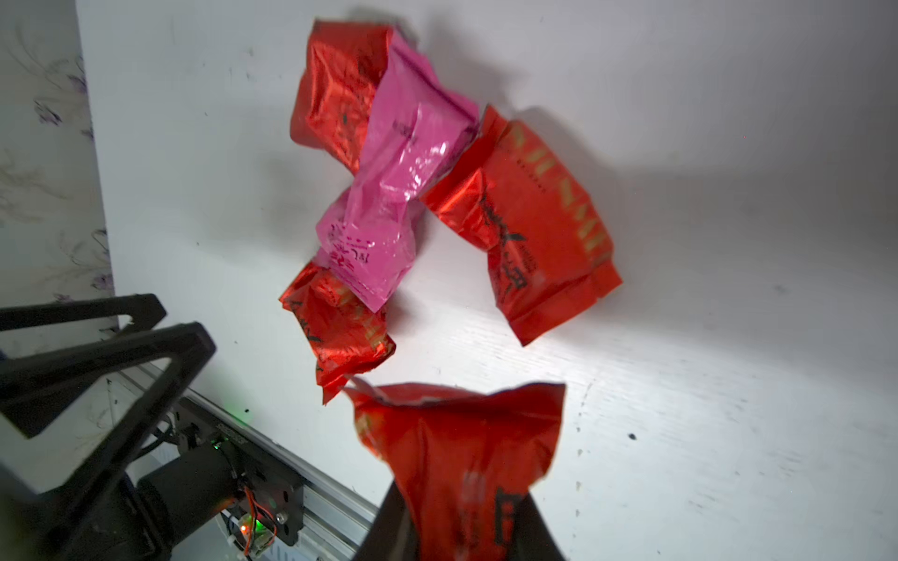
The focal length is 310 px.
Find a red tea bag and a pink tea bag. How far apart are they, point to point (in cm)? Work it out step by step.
Red tea bag: pixel (510, 197), depth ≈ 12.7 cm
Pink tea bag: pixel (422, 123), depth ≈ 13.3 cm
Gap in the image plane ≈ 4.7 cm
Depth gap = 13.3 - 12.7 = 0.6 cm
Total distance = √(gap in the image plane² + depth gap²) = √(4.7² + 0.6²) = 4.7 cm
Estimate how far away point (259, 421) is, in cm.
28.6
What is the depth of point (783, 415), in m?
0.126
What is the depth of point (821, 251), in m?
0.114
